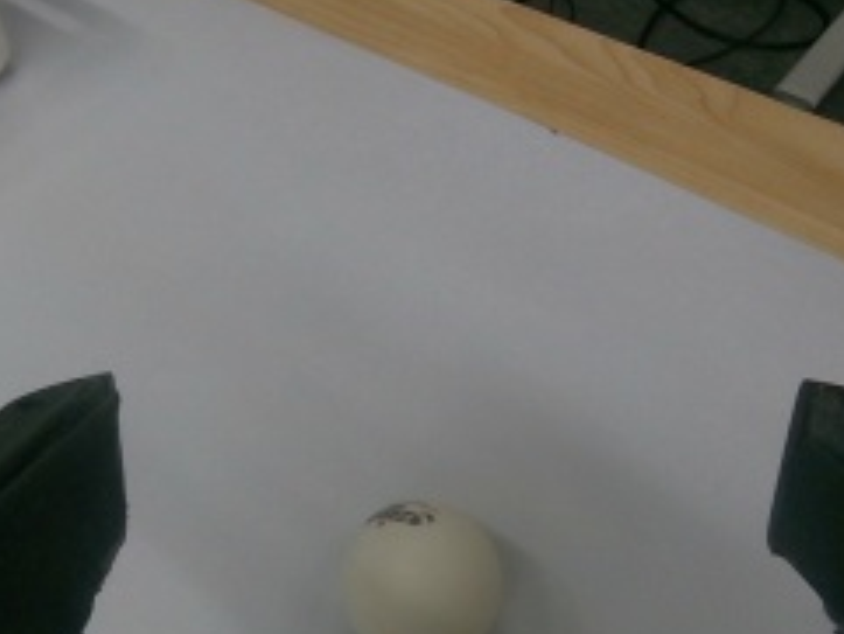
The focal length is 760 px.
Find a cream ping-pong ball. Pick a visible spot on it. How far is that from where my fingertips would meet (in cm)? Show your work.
Where the fingertips would meet: pixel (430, 418), depth: about 11.2 cm
Cream ping-pong ball: pixel (425, 590), depth: about 17.6 cm
Forward = object depth - fingertip depth = 17.6 - 11.2 = 6.4 cm
Right of the fingertips: about 0.4 cm
Down from the fingertips: about 4.3 cm
Distance = sqrt(forward^2 + right^2 + down^2) = sqrt(6.4^2 + 0.4^2 + 4.3^2) = 7.7 cm
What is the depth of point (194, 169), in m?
0.309
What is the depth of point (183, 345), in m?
0.261
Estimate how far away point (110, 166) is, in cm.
31.3
